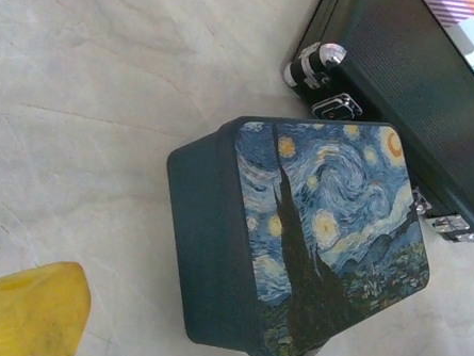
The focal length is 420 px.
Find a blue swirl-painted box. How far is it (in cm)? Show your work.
Location: (297, 228)
Endpoints: (285, 120), (313, 347)
Apparent span = sqrt((313 - 285)^2 + (347 - 120)^2) = 229 px
True span: about 12.7 cm
Distance from the camera = focal length * true span / apparent span = 420 * 12.7 / 229 = 23.3 cm
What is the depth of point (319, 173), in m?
0.263
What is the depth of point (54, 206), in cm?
22.2
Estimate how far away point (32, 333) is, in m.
0.075
